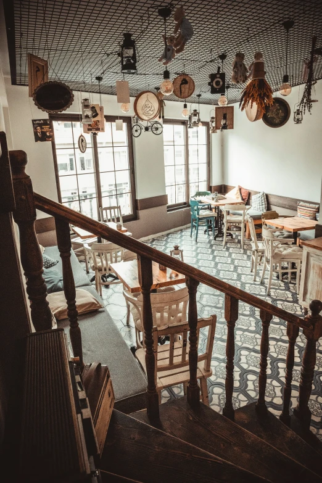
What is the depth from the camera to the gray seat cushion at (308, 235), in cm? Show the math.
Opposite edges: (298, 236), (314, 234)
Physical size parallel to the image plane ~ 33.2 cm
Size in pixels = sqrt((314 - 298)**2 + (236 - 234)**2) = 16 px
Focal length ~ 320 px
Distance from the camera = focal length * physical size / size in pixels = 320 * 33.2 / 16 = 664.0 cm
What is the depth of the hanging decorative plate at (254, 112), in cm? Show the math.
Opposite edges: (253, 102), (253, 122)
Physical size parallel to the image plane ~ 18.5 cm
Size in pixels = 122 - 102 = 20 px
Distance from the camera = focal length * physical size / size in pixels = 320 * 18.5 / 20 = 296.0 cm
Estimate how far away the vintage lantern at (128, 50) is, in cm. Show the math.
Opposite edges: (128, 32), (129, 73)
Physical size parallel to the image plane ~ 34.7 cm
Size in pixels = sqrt((129 - 128)**2 + (73 - 32)**2) = 41 px
Distance from the camera = focal length * physical size / size in pixels = 320 * 34.7 / 41 = 270.8 cm
